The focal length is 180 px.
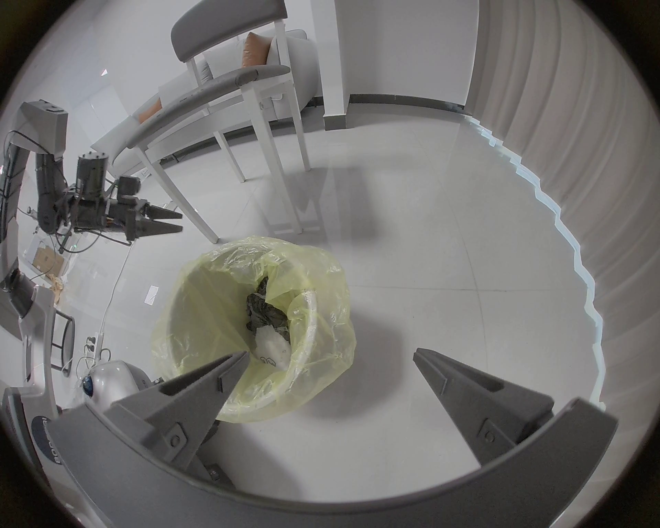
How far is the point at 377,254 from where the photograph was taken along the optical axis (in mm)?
492

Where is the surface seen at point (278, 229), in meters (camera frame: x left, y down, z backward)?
(0.174, -0.118, -0.583)

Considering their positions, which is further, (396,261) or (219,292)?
(396,261)

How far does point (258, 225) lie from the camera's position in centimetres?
60.7

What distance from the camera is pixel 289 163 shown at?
0.801m

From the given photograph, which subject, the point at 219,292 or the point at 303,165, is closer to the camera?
the point at 219,292

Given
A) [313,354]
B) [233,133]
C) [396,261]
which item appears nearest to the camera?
[313,354]

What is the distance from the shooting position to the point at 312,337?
6.83 inches

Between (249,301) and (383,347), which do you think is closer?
(249,301)

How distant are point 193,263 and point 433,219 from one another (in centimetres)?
64.8

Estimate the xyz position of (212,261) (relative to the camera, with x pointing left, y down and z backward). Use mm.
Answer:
(182, -6, -248)

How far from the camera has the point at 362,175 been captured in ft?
2.243

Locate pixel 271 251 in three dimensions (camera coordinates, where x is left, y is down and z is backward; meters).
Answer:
(0.082, -0.019, -0.240)

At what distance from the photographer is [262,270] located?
24.8cm

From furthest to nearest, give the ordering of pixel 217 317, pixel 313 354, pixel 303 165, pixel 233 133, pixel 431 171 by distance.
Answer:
pixel 233 133 > pixel 303 165 > pixel 431 171 > pixel 217 317 > pixel 313 354

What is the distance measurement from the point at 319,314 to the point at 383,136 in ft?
3.554

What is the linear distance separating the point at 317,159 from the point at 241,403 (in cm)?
92.0

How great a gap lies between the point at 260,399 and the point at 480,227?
0.736 meters

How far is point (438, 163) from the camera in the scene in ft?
2.297

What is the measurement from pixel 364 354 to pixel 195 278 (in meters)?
0.362

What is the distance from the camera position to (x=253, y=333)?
0.357 m

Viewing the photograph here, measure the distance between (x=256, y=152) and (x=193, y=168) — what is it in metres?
0.568

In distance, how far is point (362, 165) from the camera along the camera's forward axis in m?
0.725
